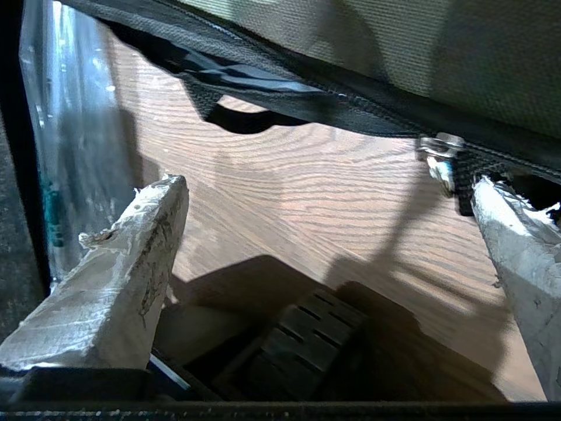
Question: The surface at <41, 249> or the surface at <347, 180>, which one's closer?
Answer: surface at <347, 180>

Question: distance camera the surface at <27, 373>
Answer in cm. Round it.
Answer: 6

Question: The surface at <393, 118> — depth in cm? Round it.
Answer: 11

